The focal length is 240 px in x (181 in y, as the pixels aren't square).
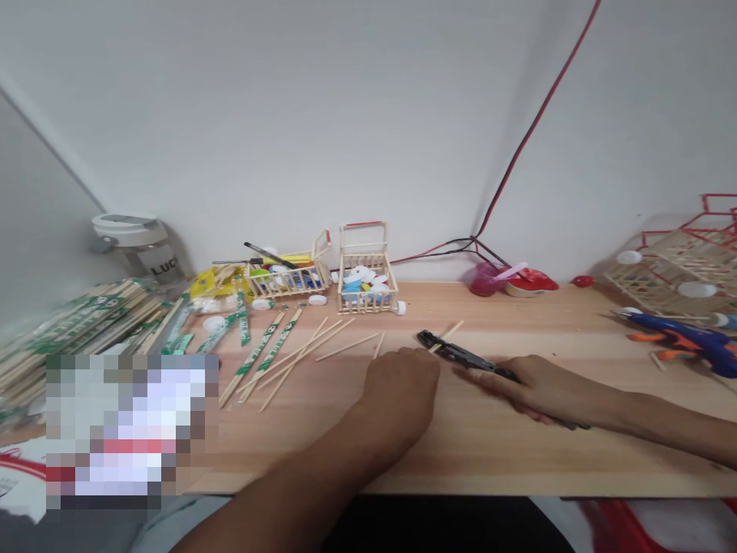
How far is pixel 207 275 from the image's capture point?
0.426m

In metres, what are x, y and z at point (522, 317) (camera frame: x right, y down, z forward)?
(0.273, 0.096, 0.455)

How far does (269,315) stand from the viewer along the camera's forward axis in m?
0.405

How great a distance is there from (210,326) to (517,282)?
1.877 ft

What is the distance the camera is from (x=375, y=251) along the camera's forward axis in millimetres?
462

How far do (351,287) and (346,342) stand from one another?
0.393ft

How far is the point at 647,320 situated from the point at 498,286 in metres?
0.212

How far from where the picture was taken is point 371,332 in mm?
390

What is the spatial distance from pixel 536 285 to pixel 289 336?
483 mm

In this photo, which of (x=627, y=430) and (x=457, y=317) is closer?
(x=627, y=430)

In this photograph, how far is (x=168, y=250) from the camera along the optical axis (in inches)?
15.65

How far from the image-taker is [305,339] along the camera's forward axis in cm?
36.6

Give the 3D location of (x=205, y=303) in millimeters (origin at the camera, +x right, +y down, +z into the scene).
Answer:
(-279, 61, 397)

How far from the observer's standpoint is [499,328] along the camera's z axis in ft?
1.379

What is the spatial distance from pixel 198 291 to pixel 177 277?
0.076m

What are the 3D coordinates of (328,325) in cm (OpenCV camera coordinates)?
(-6.7, 10.7, 39.7)

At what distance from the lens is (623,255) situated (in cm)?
47.8

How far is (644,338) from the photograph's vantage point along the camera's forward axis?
16.50 inches

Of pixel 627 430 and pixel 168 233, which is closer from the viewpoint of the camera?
pixel 627 430

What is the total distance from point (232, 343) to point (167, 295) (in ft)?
0.572
